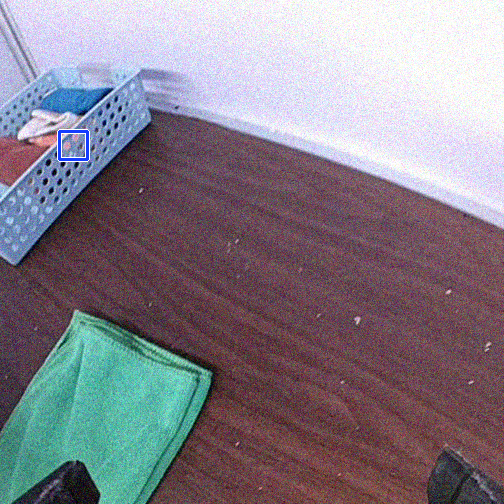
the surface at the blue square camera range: 412mm
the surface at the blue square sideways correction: 212mm to the left
